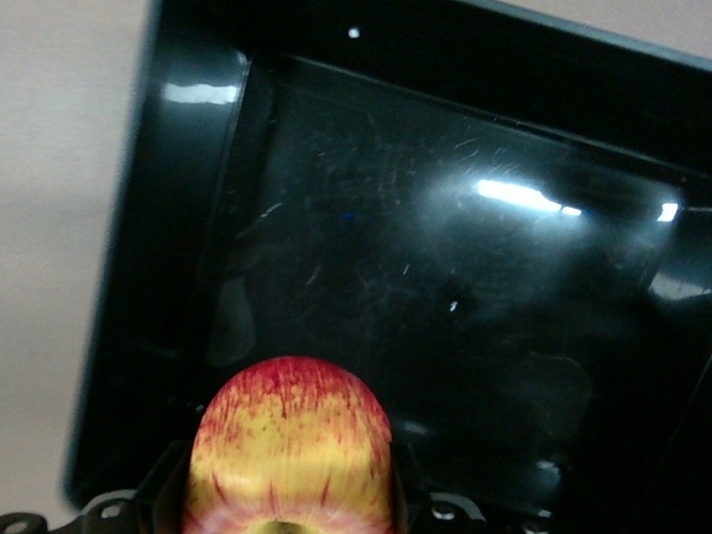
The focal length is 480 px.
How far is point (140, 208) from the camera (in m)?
0.196
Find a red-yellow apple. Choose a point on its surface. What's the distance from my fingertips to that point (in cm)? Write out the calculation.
Where the fingertips would meet: pixel (290, 480), depth ≈ 16.4 cm
Red-yellow apple: pixel (289, 503), depth ≈ 12.1 cm
Ahead = object depth - fingertip depth = 12.1 - 16.4 = -4.3 cm
Right of the fingertips ≈ 0.3 cm
Down from the fingertips ≈ -1.0 cm
Total distance = √(ahead² + right² + down²) = √((-4.3)² + 0.3² + (-1.0)²) = 4.4 cm
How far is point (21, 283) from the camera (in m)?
0.297
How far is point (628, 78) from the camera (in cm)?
17.0
